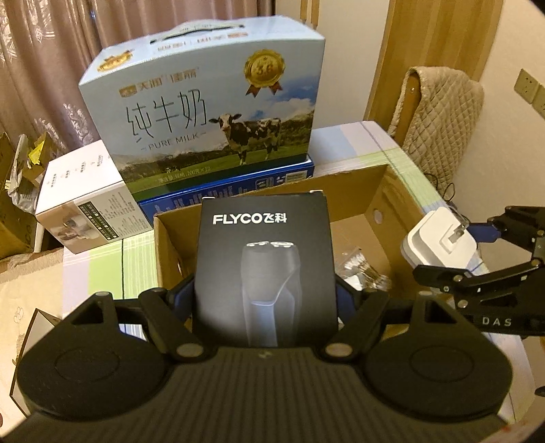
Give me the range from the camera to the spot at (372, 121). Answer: 595mm
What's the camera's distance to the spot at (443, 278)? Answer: 148mm
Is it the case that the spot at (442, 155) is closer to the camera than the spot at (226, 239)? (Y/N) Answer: N
